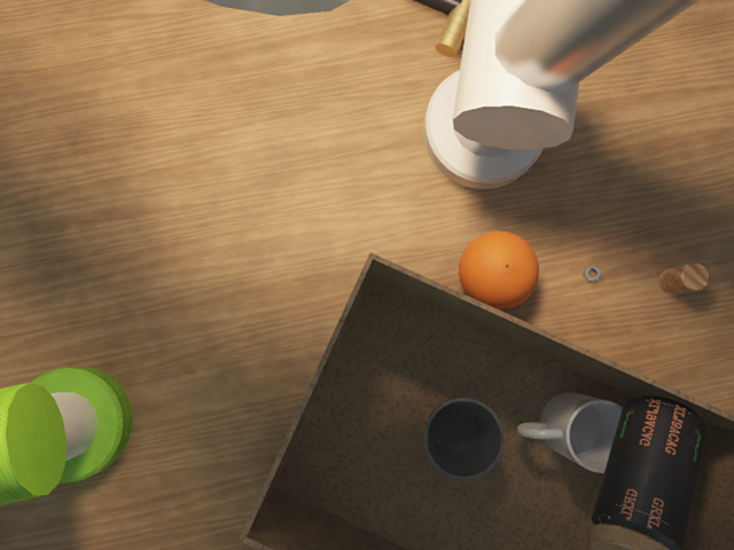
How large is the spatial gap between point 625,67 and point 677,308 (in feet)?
0.949

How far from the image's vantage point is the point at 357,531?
0.641 m

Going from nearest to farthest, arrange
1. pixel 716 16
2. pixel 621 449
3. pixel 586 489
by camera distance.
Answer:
pixel 621 449 < pixel 586 489 < pixel 716 16

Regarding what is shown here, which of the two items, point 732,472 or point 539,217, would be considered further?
point 539,217

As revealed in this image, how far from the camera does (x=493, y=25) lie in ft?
1.653

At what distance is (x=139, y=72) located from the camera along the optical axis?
0.711 meters

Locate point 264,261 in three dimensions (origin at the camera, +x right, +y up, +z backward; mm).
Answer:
(-116, 15, -690)

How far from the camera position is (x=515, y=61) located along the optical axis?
47.4 cm

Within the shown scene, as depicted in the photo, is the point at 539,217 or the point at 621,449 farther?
the point at 539,217

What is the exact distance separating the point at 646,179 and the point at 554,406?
0.936 feet

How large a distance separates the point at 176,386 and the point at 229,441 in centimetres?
8.5

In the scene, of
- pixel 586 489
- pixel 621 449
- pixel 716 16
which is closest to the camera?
pixel 621 449

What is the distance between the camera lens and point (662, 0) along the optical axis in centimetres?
34.9

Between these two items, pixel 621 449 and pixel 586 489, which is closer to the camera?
pixel 621 449

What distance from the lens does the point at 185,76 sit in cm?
71.1

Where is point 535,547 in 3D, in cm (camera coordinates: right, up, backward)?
(18.2, -29.5, -66.0)

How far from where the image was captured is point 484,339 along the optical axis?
682mm

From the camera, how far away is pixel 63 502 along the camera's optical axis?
66.1 centimetres

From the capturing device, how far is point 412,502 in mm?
663

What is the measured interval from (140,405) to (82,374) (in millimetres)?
71

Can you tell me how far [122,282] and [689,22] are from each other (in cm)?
73.0

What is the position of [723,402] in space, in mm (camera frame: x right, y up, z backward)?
(398, -143, -681)

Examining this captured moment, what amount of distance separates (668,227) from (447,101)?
0.292m
